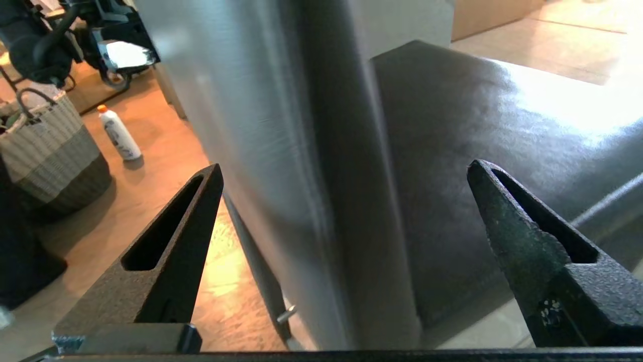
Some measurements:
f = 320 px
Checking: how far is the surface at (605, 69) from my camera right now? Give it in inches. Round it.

about 62in

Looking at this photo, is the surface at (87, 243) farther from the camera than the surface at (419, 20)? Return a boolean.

true

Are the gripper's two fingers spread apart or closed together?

Spread apart.

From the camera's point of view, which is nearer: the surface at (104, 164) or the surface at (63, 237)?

the surface at (63, 237)

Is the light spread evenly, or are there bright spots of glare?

There are bright spots of glare.

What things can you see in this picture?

A shiny grey metallic-looking surface, a dark flat panel, two black gripper fingers, a woven basket and a white bottle with an orange cap on the floor.

